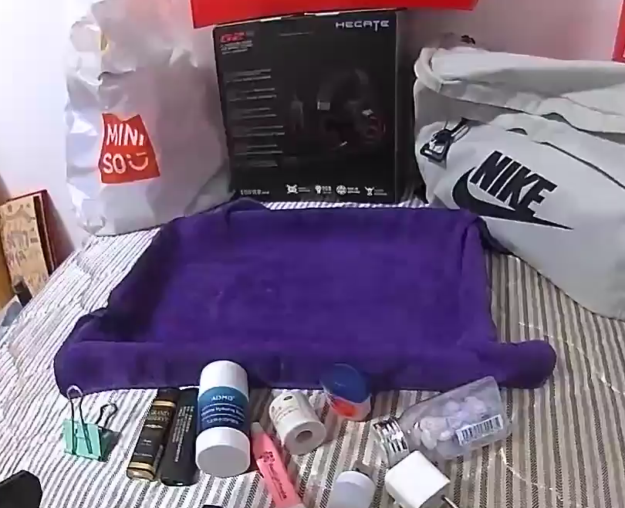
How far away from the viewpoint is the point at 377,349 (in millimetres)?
307

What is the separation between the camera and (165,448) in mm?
305

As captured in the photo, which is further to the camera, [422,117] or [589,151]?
[422,117]

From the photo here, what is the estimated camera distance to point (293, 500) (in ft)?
0.811

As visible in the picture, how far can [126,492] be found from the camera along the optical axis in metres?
0.283

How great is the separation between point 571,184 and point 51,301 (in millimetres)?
566

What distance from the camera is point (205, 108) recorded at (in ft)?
1.844

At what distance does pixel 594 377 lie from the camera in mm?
298

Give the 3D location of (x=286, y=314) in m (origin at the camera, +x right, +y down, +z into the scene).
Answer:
(-0.022, 0.051, 0.406)

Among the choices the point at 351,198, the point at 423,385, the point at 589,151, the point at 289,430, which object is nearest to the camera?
the point at 289,430

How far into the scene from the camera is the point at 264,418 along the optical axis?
31.8cm

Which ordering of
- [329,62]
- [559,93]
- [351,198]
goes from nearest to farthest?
[559,93] < [329,62] < [351,198]

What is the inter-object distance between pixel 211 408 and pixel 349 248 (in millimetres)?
237

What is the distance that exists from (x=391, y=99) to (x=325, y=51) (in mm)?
92

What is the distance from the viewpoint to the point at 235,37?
0.505m

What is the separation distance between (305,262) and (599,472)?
1.066ft

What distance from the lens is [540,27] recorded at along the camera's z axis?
0.478 metres

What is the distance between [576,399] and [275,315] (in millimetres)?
253

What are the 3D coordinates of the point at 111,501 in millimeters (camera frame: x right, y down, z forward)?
(-150, 154, 277)

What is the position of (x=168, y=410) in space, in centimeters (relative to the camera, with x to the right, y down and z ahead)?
(-11.1, 10.7, 33.0)

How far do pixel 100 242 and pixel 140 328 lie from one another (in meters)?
0.254

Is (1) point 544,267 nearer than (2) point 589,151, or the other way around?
(2) point 589,151

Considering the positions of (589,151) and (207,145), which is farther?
(207,145)
